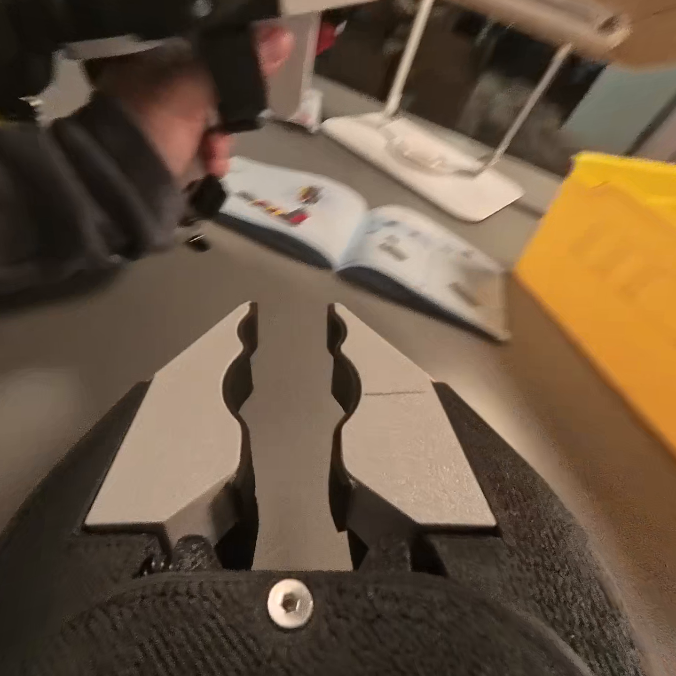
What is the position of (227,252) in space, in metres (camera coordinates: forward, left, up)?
(0.258, 0.079, 0.060)

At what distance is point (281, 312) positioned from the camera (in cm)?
23.8

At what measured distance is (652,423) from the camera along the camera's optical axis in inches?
10.96

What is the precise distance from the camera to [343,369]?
10.3 centimetres

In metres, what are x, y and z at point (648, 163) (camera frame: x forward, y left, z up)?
(0.330, -0.239, 0.136)

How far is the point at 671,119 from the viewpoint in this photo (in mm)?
3302

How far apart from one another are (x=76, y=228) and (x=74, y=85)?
0.305 metres

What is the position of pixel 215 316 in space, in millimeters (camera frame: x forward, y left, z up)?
(219, 75, 13)

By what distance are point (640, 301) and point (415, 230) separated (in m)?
0.158

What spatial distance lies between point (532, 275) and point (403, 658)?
1.153 feet

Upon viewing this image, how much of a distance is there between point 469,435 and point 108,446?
7.5cm

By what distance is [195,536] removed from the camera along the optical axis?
63 mm

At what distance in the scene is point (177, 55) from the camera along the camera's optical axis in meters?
0.168

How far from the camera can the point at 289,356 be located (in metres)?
0.218

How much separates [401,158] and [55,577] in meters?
0.488

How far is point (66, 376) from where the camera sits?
164 mm

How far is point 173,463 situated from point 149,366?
129mm

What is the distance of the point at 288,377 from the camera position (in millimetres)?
208
